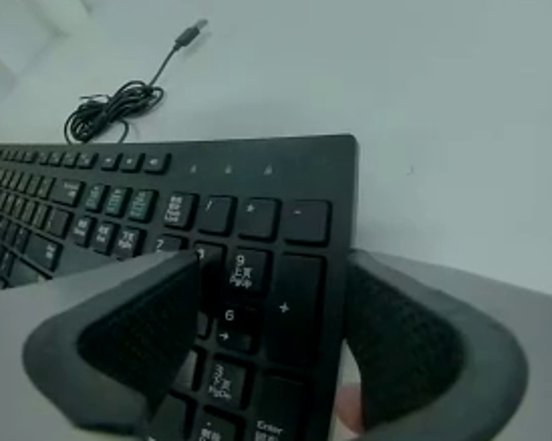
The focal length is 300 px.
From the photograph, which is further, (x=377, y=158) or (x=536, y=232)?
(x=377, y=158)

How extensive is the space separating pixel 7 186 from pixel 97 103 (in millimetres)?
99

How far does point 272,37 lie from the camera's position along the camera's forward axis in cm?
19.3

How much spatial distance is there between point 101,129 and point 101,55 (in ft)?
0.55

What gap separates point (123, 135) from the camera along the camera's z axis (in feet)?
0.68

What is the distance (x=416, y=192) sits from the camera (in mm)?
130

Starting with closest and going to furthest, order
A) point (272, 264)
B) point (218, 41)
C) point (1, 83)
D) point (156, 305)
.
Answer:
point (156, 305)
point (272, 264)
point (218, 41)
point (1, 83)

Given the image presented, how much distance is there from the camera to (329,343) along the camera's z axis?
0.11 m

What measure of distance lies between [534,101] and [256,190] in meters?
0.14

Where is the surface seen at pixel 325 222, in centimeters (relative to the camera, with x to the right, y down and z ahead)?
(1.7, 0.1, 11.1)

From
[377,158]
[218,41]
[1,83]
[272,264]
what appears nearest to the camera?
[272,264]

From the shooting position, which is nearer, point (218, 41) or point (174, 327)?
point (174, 327)

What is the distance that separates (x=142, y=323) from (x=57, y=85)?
0.39 meters

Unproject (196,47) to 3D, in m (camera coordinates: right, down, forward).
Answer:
(-0.070, -0.143, 0.225)

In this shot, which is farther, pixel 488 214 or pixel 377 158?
pixel 377 158

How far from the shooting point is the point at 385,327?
9.6cm

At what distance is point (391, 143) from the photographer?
0.14m

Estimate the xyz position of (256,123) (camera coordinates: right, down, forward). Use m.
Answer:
(-0.011, -0.055, 0.171)

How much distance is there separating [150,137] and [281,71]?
4.07 inches

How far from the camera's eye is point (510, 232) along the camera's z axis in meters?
0.11

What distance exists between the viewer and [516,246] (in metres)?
0.11

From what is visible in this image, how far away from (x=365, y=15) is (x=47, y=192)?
0.23 meters

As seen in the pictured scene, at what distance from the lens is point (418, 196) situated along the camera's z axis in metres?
0.13
